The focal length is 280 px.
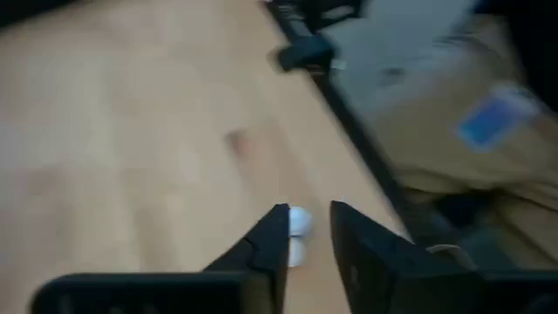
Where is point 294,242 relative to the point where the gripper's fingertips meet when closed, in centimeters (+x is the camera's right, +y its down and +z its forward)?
(-0.1, 3.6, 7.8)

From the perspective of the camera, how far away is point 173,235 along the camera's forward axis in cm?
21.3

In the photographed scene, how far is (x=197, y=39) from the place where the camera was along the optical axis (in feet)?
0.957

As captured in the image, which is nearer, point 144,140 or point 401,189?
point 401,189

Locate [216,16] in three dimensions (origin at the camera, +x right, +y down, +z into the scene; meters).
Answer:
(-0.070, -0.155, 0.302)

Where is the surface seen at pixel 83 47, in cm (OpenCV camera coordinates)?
(-21.4, -12.2, 30.2)

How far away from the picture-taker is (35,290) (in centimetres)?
20.7

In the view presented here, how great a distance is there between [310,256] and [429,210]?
0.093 metres

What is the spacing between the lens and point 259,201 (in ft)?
0.713

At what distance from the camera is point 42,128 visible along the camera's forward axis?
0.265 meters

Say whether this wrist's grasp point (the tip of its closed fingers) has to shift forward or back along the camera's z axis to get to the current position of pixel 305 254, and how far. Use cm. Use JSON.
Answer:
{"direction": "forward", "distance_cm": 8.7}

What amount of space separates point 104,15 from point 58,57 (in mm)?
69

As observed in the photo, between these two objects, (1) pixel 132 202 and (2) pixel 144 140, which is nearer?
(1) pixel 132 202

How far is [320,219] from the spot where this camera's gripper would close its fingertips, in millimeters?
103

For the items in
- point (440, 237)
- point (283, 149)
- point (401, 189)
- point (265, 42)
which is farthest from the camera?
point (265, 42)

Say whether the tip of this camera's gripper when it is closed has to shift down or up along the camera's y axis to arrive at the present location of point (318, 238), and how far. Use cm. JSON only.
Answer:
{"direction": "down", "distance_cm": 3.7}

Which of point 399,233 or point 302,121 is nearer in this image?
point 399,233

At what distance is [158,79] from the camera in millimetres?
275

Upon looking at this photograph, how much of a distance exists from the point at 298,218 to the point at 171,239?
0.106 meters

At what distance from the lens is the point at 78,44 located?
304 mm

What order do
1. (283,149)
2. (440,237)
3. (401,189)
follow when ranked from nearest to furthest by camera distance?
1. (440,237)
2. (401,189)
3. (283,149)

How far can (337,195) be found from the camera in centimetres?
21.4

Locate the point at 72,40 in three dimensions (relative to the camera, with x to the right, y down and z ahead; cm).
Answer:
(-23.0, -13.2, 30.8)

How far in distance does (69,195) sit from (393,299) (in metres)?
0.267

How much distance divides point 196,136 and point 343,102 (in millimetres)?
132

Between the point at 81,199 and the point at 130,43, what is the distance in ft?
0.560

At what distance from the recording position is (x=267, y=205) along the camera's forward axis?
216mm
